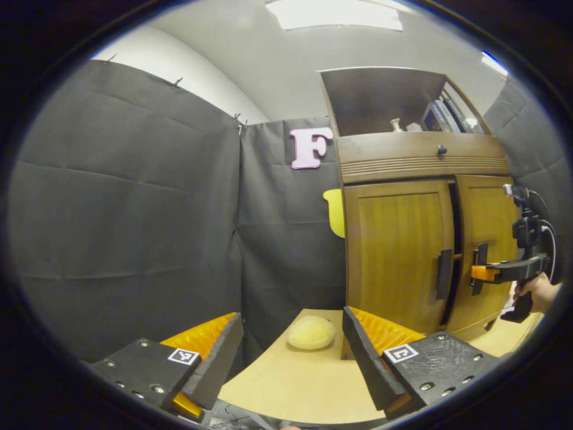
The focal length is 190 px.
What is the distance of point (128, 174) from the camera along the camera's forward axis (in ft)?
1.458

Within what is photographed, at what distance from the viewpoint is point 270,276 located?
2.987ft

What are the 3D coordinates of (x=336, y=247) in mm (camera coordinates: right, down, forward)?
(233, 170, 848)

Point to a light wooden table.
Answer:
(296, 382)

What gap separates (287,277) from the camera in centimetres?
89.2

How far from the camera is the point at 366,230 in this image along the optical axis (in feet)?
1.282

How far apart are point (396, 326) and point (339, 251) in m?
0.777

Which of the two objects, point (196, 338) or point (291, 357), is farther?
point (291, 357)

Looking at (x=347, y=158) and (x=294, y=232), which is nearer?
(x=347, y=158)

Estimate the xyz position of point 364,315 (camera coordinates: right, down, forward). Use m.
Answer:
(0.060, 0.088, 0.120)

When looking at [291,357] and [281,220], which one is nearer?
[291,357]

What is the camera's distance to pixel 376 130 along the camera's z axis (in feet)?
2.347

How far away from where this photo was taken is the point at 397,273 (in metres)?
0.370

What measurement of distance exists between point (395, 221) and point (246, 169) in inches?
32.26

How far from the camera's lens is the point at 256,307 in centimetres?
91.3

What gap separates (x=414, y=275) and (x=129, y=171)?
875mm

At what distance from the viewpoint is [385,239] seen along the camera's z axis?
1.251 ft

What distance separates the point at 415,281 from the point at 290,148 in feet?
2.894
